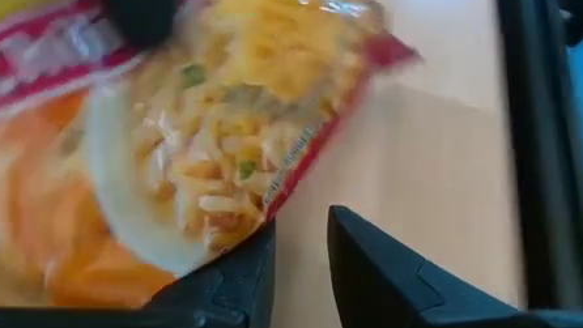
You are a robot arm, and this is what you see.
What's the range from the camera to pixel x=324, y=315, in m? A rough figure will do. 0.11 m
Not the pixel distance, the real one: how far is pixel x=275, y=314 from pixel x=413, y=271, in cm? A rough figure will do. 5 cm
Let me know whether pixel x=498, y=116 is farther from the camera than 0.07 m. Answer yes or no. Yes
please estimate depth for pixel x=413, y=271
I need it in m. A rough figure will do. 0.07 m
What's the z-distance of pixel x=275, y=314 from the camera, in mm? 109 mm
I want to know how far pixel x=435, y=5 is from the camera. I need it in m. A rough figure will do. 0.17 m
